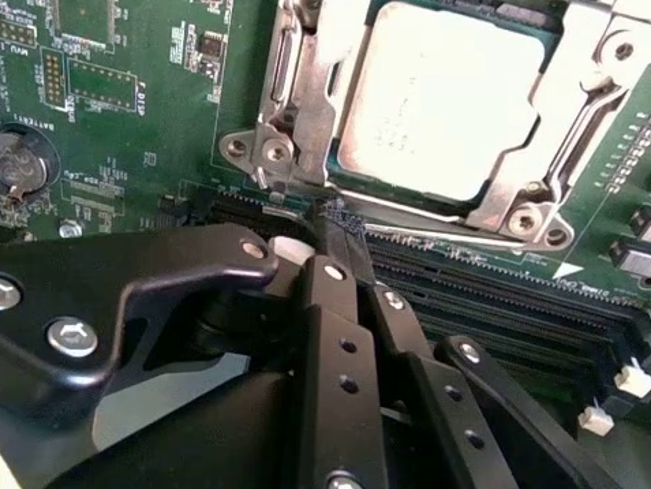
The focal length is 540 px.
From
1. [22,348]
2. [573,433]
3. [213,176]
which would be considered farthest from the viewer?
[573,433]

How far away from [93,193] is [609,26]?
147 mm

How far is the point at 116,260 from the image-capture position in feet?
0.294

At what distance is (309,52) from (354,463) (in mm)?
97

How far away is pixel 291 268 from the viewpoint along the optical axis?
4.79 inches

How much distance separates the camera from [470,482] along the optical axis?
0.245 feet

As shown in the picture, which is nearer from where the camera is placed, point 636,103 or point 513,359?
point 636,103

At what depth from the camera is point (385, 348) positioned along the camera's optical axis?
10.9 cm

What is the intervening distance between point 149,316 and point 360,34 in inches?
3.13

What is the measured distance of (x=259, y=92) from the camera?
144mm

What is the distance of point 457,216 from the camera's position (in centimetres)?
15.2

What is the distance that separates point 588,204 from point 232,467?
0.407 feet

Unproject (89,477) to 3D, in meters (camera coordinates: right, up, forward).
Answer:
(-0.027, -0.026, 0.058)

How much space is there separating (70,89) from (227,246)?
0.264 ft

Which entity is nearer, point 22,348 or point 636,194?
point 22,348

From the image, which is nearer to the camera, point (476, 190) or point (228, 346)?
point (228, 346)

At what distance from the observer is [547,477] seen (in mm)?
97

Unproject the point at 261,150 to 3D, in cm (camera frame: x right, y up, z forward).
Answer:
(-1.8, 2.5, 14.7)

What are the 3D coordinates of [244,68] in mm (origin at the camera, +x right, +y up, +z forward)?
(-21, 46, 141)

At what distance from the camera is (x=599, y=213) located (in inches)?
5.99

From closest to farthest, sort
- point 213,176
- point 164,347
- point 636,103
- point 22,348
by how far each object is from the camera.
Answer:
point 22,348
point 164,347
point 636,103
point 213,176

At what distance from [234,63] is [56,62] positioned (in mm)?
51

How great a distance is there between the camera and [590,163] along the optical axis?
14.4cm
